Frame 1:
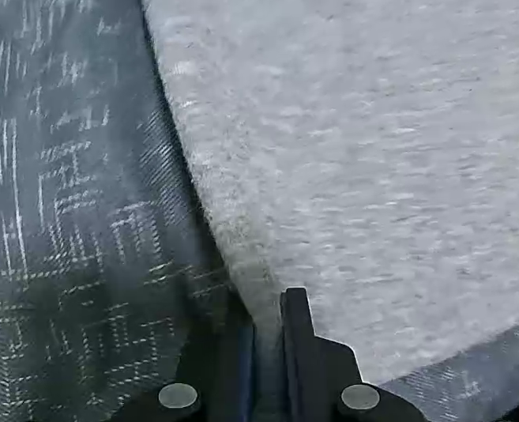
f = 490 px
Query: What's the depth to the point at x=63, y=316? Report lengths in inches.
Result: 5.4 inches.
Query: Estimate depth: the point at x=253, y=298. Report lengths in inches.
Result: 5.3 inches.
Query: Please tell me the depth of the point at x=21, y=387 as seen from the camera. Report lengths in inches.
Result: 5.1 inches.
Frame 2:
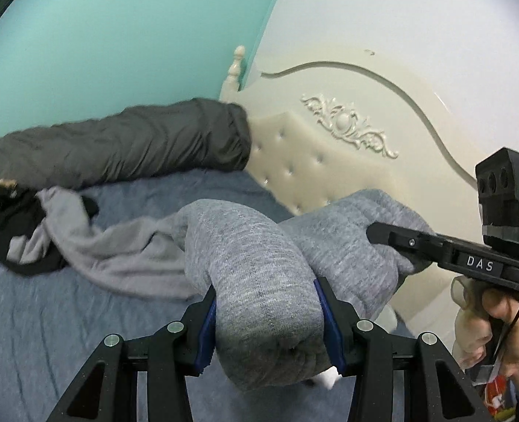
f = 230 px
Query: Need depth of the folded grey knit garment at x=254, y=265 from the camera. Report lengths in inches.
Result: 3.7 inches.
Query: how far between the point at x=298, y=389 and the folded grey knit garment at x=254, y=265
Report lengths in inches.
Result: 16.9 inches.
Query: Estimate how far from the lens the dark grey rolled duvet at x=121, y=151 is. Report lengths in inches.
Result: 27.3 inches.
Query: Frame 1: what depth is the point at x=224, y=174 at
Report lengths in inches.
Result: 6.1 inches.
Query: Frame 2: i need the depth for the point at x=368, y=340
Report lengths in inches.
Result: 2.4 inches.
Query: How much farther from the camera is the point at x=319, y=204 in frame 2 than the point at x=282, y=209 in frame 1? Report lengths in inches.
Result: 22.0 inches.
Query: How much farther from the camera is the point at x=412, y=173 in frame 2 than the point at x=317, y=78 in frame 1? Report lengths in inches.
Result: 11.6 inches.
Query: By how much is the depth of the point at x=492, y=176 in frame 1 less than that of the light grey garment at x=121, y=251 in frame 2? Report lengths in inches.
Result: 10.2 inches.
